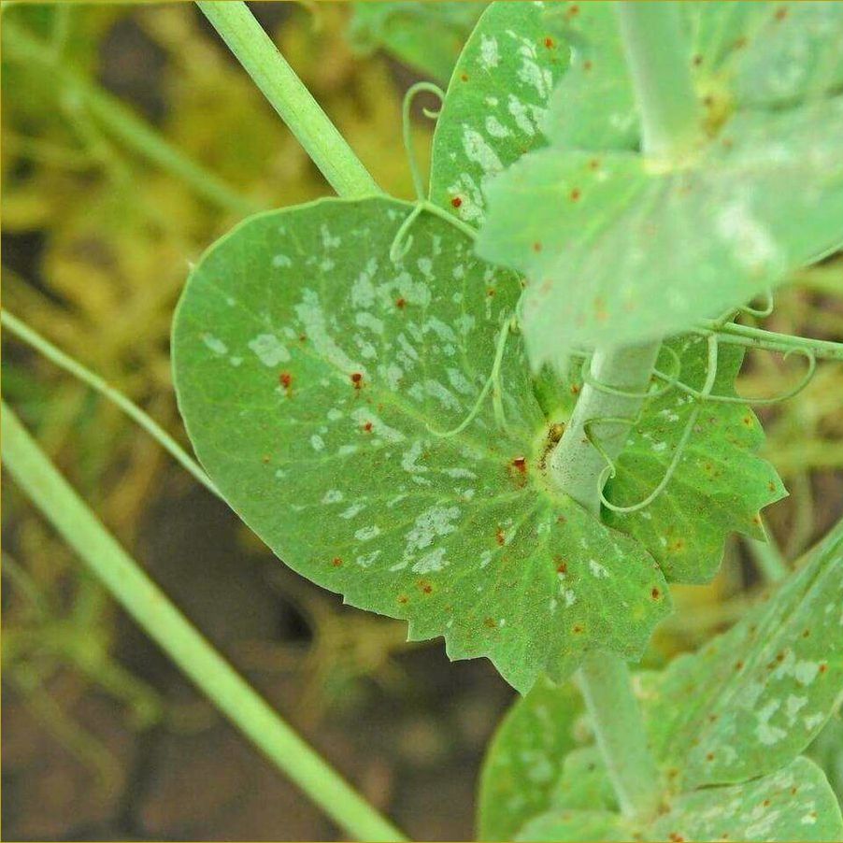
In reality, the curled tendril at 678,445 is 0.4 inches wide.
